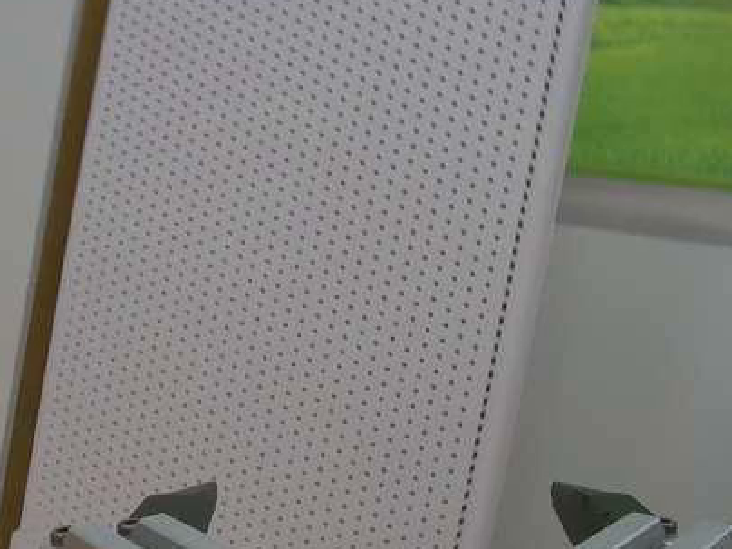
Going straight from the appliance seen at [330, 214] to point [283, 261] covers 0.07 meters.
Of point [649, 341] and the appliance seen at [330, 214], the one farther from the camera is point [649, 341].
Out of point [116, 303] and point [564, 470], the one further from the camera is point [564, 470].
From the lens, point [564, 191] is about 1.21 meters away.
